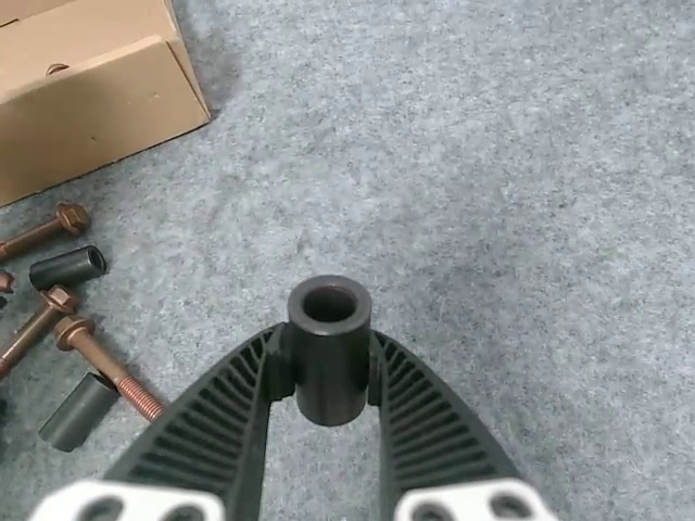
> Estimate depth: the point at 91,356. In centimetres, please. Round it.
About 25 cm from the camera.
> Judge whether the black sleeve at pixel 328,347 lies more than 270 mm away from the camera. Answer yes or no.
No
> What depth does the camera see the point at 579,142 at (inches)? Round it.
12 in.
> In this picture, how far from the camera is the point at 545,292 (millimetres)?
254 mm from the camera.
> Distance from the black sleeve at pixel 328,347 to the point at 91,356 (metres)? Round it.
~0.19 m
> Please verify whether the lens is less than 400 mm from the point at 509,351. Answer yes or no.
Yes
